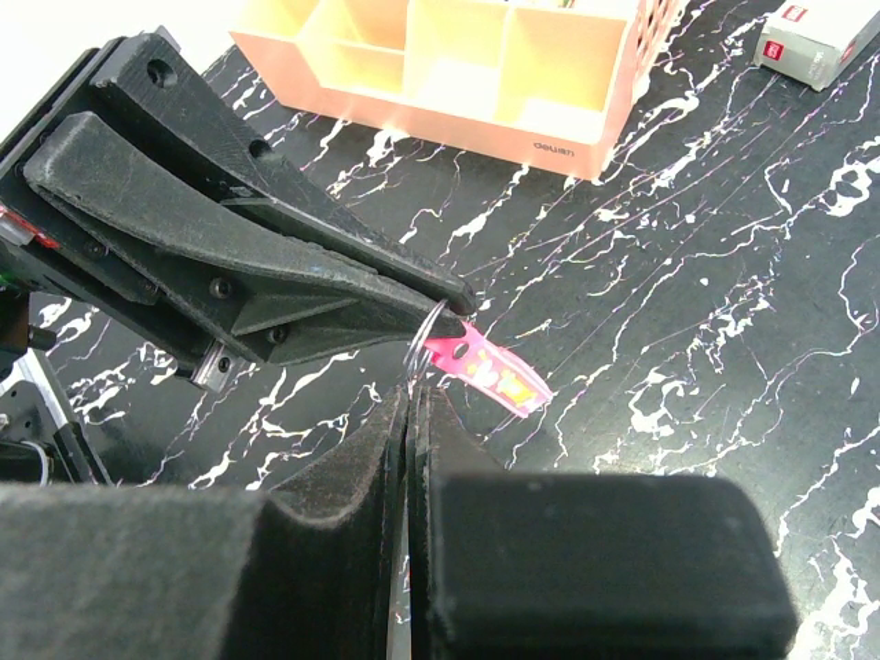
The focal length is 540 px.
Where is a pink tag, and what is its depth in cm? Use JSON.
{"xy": [469, 358], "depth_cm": 18.6}
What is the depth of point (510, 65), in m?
0.391
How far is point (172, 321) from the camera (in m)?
0.188
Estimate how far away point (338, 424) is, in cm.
39.0
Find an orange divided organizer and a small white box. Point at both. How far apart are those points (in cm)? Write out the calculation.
Orange divided organizer: pixel (520, 81), depth: about 41.6 cm
Small white box: pixel (811, 40), depth: about 36.0 cm
Gap across the image: about 18.8 cm
Depth gap = 41.6 - 36.0 = 5.6 cm
Distance = sqrt(gap across the image^2 + depth gap^2) = sqrt(18.8^2 + 5.6^2) = 19.6 cm
